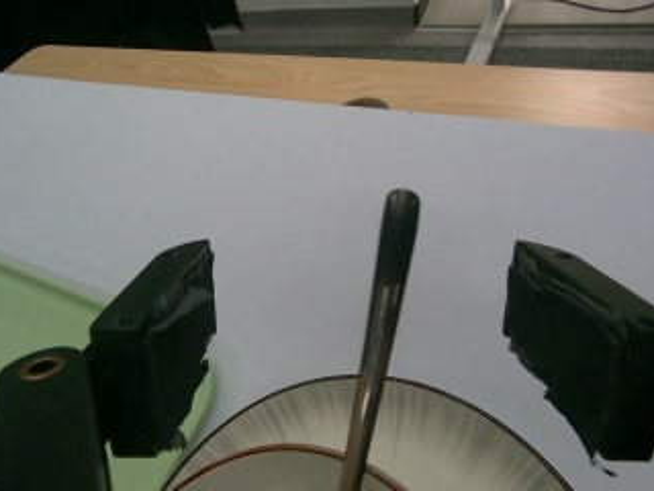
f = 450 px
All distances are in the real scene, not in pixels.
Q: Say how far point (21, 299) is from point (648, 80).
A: That's roughly 49.7 centimetres.
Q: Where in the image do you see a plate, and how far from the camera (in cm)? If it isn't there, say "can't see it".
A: (442, 424), 18.2 centimetres
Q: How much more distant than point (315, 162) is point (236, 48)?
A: My estimate is 146.5 centimetres.
